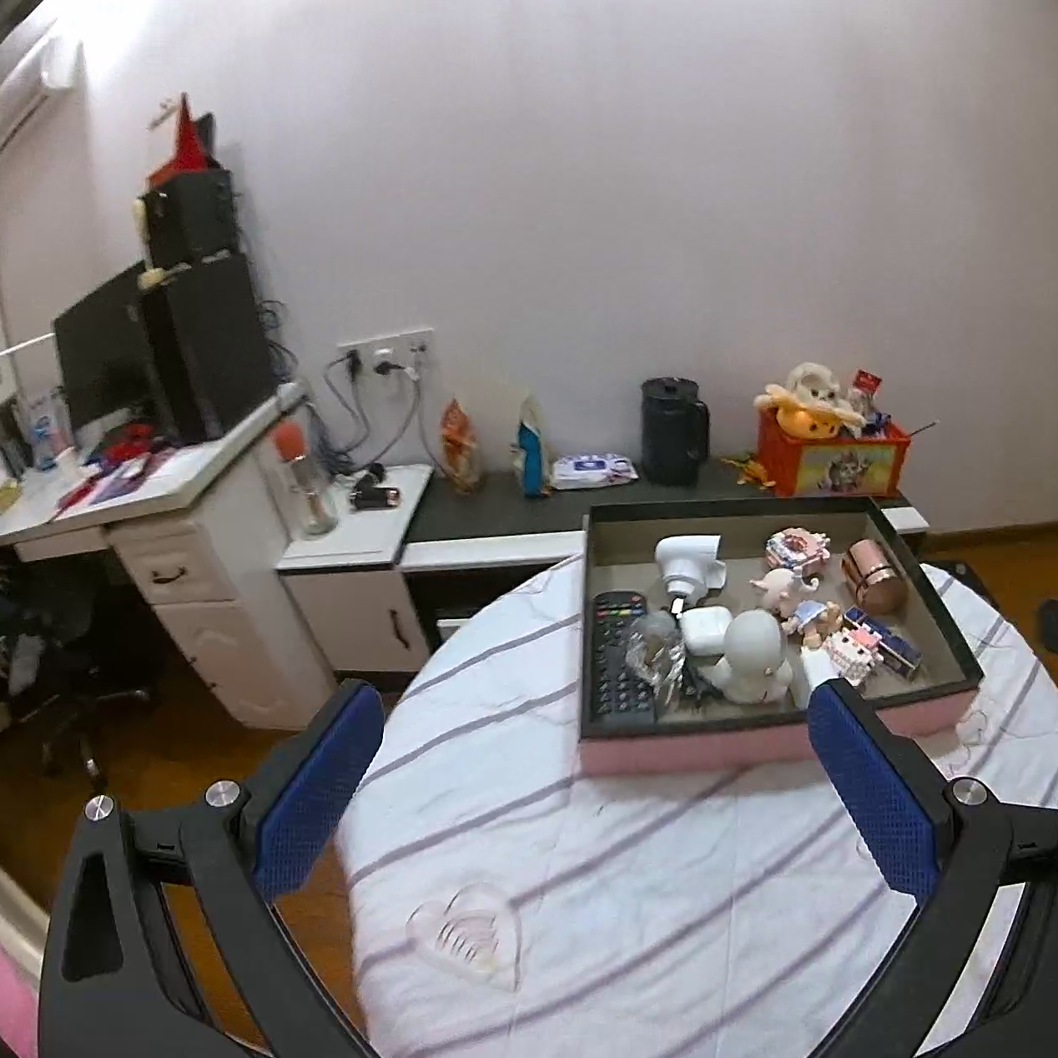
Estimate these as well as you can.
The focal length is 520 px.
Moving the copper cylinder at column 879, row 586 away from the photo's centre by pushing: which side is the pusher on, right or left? left
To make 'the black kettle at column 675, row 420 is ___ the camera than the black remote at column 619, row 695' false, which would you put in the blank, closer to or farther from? closer to
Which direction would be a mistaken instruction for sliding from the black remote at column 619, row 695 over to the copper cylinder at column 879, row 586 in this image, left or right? left
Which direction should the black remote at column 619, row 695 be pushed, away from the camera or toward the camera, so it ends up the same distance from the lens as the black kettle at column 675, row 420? away from the camera
